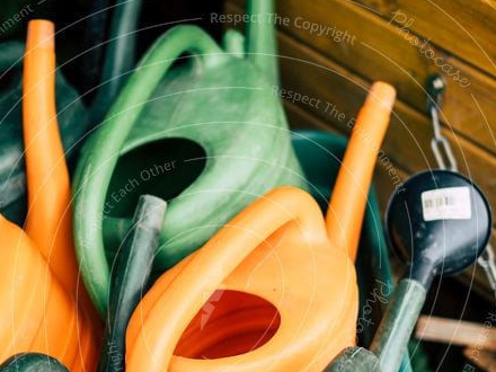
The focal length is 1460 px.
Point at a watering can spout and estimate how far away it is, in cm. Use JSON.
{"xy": [47, 166], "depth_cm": 139.0}
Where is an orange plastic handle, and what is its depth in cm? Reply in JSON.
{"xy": [183, 312], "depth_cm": 120.4}
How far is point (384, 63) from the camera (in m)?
1.585
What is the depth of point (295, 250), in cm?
128.8
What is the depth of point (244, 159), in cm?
137.0
